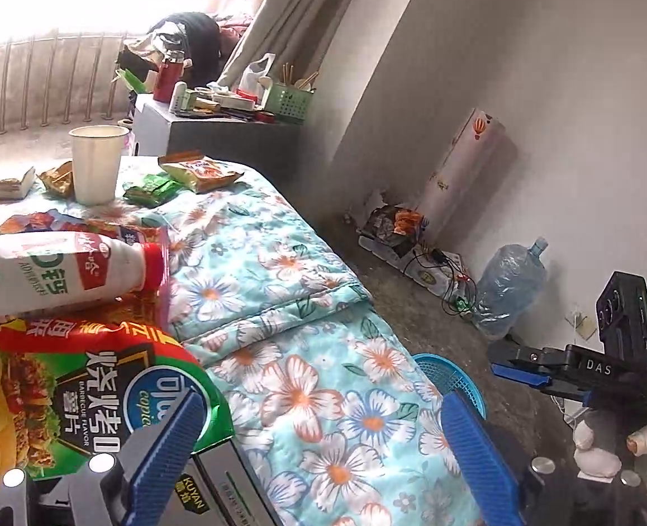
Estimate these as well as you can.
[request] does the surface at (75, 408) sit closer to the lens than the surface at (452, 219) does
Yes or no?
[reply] Yes.
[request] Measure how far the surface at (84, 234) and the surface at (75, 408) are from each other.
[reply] Roughly 0.13 m in a straight line.
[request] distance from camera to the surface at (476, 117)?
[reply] Depth: 1.30 m.
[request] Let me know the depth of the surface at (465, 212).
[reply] 1.63 m, roughly.
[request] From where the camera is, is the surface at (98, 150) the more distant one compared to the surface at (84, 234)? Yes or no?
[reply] Yes.
